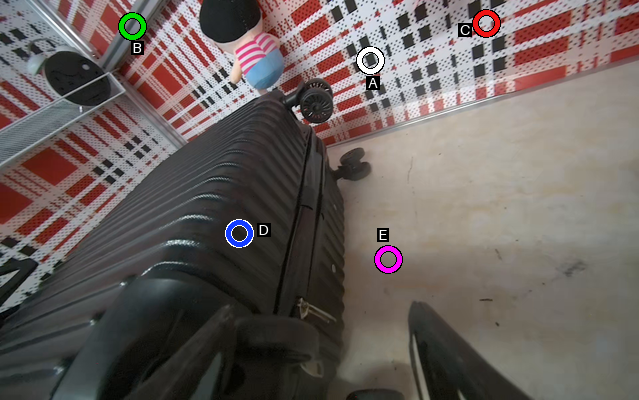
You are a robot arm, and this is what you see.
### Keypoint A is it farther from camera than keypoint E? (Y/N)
Y

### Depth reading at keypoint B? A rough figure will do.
about 54 cm

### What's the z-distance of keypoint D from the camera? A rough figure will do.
about 18 cm

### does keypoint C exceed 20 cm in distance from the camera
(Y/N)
Y

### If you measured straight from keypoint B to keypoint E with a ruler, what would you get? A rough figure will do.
about 76 cm

